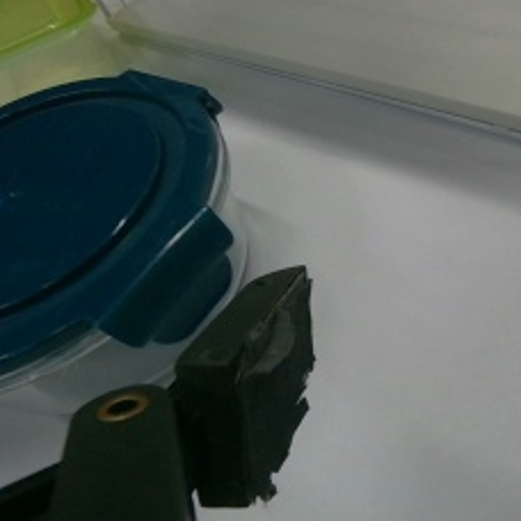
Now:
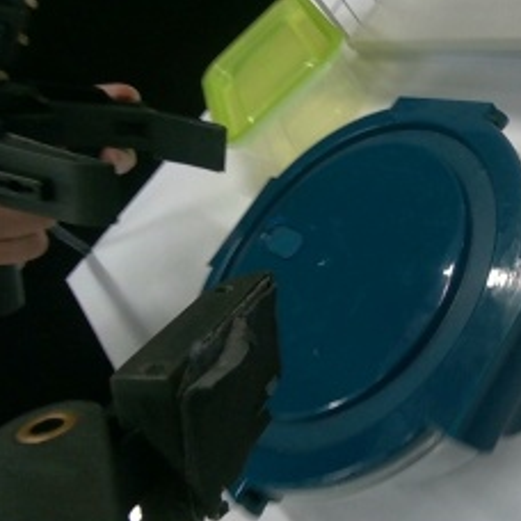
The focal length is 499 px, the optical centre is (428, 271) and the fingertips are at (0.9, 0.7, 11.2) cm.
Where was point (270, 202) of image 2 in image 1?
out of view
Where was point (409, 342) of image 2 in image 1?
[81, 259]
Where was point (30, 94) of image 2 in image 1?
out of view
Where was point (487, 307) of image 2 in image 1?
[155, 233]
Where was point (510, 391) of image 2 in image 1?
[169, 297]
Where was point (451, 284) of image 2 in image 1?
[129, 219]
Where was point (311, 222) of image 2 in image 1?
[9, 160]
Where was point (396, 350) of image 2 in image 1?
[68, 265]
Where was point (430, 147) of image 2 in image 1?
[145, 113]
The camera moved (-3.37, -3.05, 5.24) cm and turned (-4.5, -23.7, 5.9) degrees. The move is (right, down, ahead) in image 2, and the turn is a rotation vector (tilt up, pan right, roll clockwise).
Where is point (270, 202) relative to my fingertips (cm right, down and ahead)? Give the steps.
Match in image 1: out of view, so can't triangulate
Estimated depth ≈ 21.0 cm
Right of the camera = (x − centre x) × depth ÷ focal length = (270 − 428) × 21.0 ÷ 499 = -6.6 cm
Down from the camera = (y − centre y) × depth ÷ focal length = (202 − 271) × 21.0 ÷ 499 = -2.9 cm
Offset = (right, down, depth) − fingertips = (-6.6, -2.9, 21.0) − (0.9, 0.7, 11.2) = (-7.5, -3.6, 9.8) cm
Is that point where the fingertips would close? no
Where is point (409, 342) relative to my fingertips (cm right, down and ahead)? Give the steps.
Match in image 1: (81, 259)
Lens distortion: small
Without the rotation = (81, 259) rotated by (4.5, 23.7, -5.9) degrees = (328, 245)
Disparity in y = 245 − 342 = -97 px
Pixels from centre = 245 − 271 = -26 px
Depth = (focal length × move down − pixels from centre × move ahead) ÷ disparity = (499 × (-3.05) − (-26) × 5.24) ÷ (-97) = (-1521.95 − (-136.24)) ÷ (-97) = -1385.71 ÷ (-97) = 14.3 cm
Right of the camera = (x − centre x) × depth ÷ focal length = (409 − 428) × 14.3 ÷ 499 = -0.5 cm
Down from the camera = (y − centre y) × depth ÷ focal length = (342 − 271) × 14.3 ÷ 499 = 2.0 cm
Offset = (right, down, depth) − fingertips = (-0.5, 2.0, 14.3) − (0.9, 0.7, 11.2) = (-1.4, 1.3, 3.1) cm
Is that point where the fingertips would close? no
